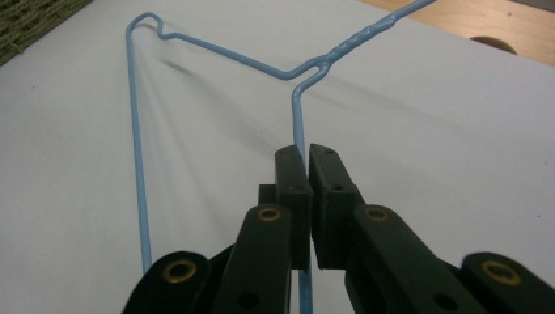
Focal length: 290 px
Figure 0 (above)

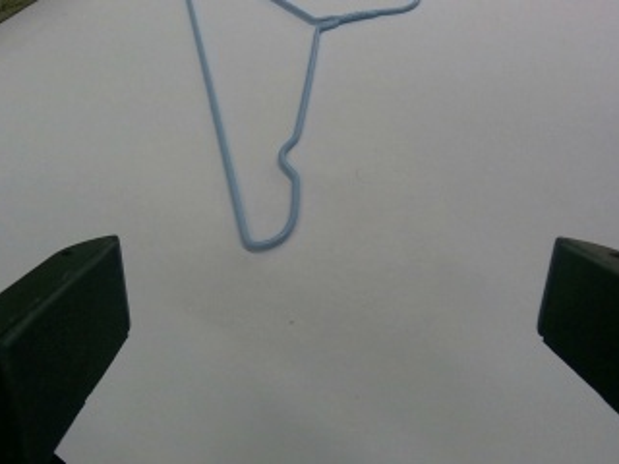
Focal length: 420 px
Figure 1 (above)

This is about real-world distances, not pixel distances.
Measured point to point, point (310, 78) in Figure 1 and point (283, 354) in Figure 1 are 211 millimeters apart.
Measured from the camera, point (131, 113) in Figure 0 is 225 millimeters away.
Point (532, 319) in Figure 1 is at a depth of 214 millimeters.
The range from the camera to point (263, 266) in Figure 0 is 56 millimeters.
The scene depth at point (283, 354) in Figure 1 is 209 millimeters.
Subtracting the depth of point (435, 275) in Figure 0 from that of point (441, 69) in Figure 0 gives 175 millimeters.
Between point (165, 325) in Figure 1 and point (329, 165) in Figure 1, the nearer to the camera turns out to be point (165, 325) in Figure 1.
